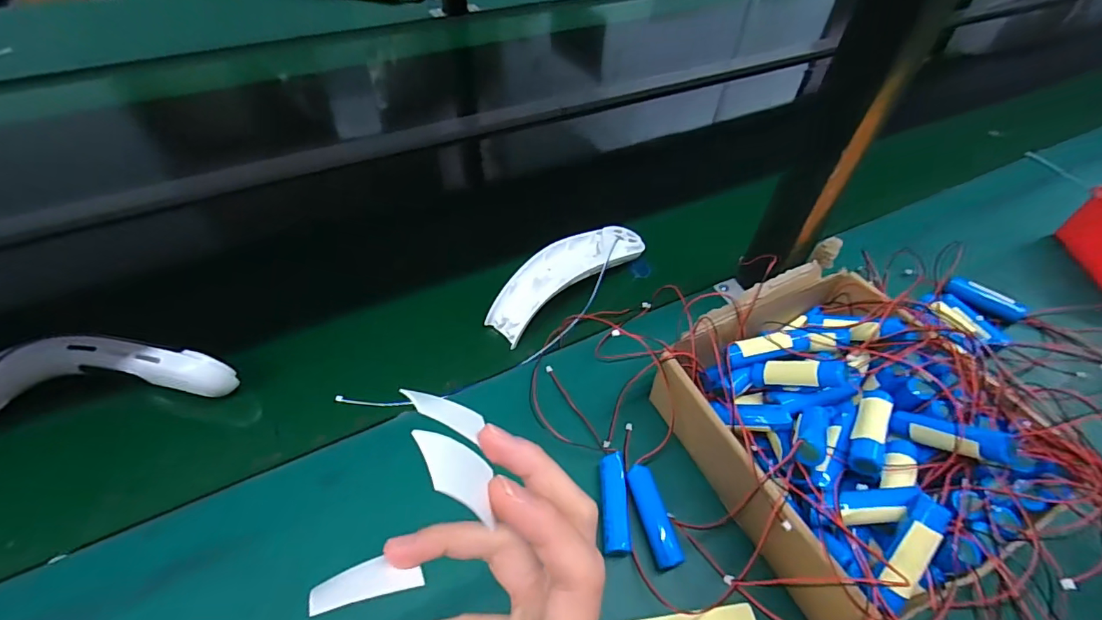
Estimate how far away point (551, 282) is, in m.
0.480
